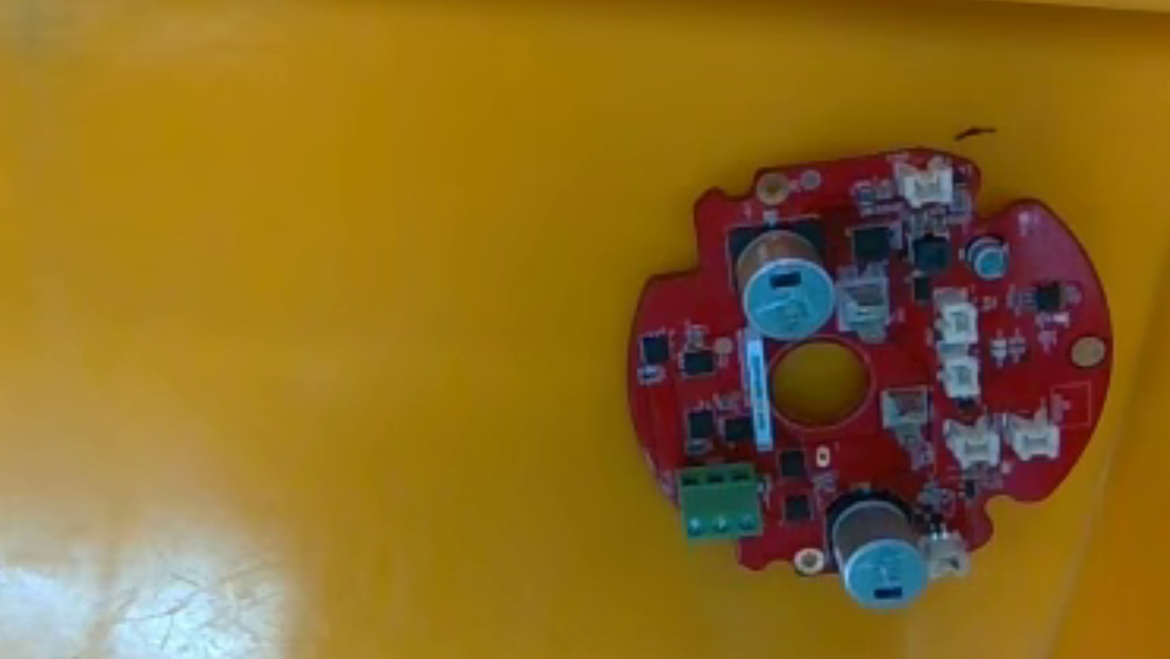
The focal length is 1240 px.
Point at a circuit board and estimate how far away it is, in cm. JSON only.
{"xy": [969, 354], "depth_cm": 23.2}
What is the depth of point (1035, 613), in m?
0.28
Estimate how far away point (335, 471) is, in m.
0.26
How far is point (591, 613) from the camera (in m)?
0.27
